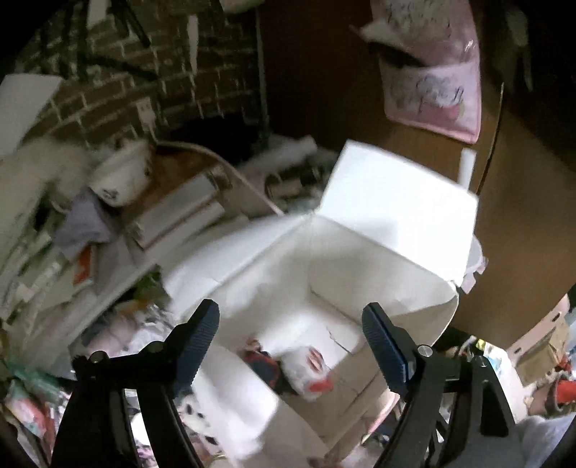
Find the difference in distance from the camera, the point at (464, 314) versus the point at (401, 187). In cm, please. Return JSON.
Answer: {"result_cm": 31.3}
Find the difference in distance from the camera, the point at (169, 114) versus the point at (286, 274). In cm, please. Return JSON.
Answer: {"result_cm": 22.7}
Find the difference in distance from the camera, the point at (162, 219) versus the point at (291, 262). In cm, please. Return JSON.
Answer: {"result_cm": 5.0}
Taking depth into account, what's the distance between the point at (162, 219) and the point at (169, 114) in cm? Return JSON.
Answer: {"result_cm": 38.3}
Camera distance of the point at (289, 161) in cm? Return JSON.
Answer: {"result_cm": 40.6}
